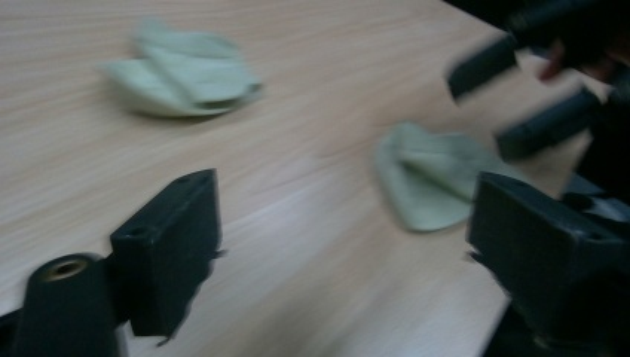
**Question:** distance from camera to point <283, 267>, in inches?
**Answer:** Approx. 5.8 inches

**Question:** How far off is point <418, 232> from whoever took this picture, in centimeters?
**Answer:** Approx. 17.6 centimeters

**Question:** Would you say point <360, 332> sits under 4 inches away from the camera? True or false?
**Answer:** False

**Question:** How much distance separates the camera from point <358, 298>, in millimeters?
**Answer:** Approx. 144 millimeters

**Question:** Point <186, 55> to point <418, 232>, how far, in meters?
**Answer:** Approx. 0.193 meters

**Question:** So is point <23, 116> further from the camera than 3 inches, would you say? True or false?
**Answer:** True

